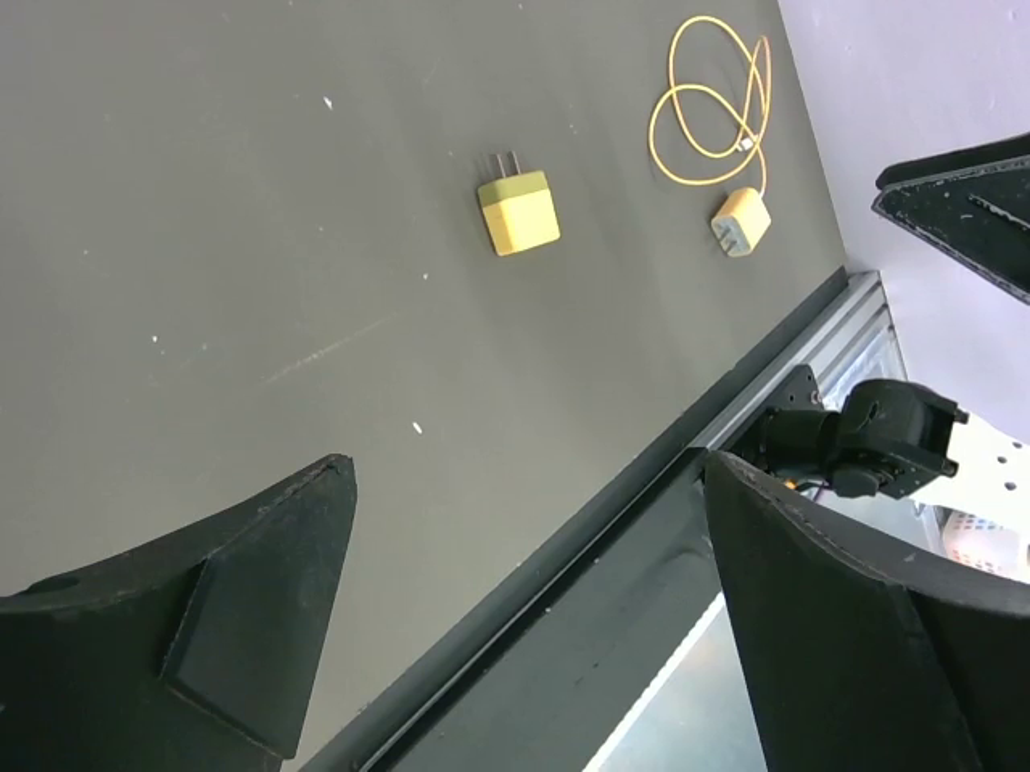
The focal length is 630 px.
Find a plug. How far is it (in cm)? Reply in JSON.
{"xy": [742, 221], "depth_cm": 53.4}
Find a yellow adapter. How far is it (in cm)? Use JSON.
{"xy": [517, 201], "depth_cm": 38.4}
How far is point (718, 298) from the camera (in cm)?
55.5
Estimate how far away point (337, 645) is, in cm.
33.7
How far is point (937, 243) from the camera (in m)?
0.283
